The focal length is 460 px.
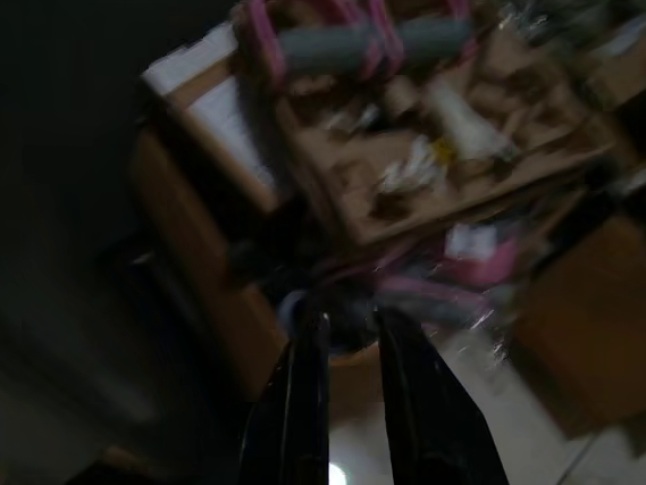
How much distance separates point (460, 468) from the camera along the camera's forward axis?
0.214 ft

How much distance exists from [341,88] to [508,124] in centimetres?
12.4

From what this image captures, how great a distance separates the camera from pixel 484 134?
1.017 ft

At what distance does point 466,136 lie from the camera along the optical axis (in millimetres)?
305

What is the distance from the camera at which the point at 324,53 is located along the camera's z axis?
0.824ft

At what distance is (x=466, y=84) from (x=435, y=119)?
0.046m

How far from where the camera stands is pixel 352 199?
265 mm

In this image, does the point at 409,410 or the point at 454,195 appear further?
the point at 454,195

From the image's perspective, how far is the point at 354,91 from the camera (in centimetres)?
28.9

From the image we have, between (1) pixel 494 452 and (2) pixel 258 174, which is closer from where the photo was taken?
(1) pixel 494 452

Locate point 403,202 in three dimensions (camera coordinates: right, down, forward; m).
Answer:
(0.049, -0.024, 0.282)

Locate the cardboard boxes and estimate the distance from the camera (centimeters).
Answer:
(403, 160), 29.1 centimeters

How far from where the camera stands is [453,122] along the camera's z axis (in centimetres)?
30.8

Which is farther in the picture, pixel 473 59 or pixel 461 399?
pixel 473 59

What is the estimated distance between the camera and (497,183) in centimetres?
30.3

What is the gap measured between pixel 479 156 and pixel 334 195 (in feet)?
0.356

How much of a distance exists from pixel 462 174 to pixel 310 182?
10.3 centimetres

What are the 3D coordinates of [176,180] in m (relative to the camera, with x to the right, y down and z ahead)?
(-0.105, -0.045, 0.326)
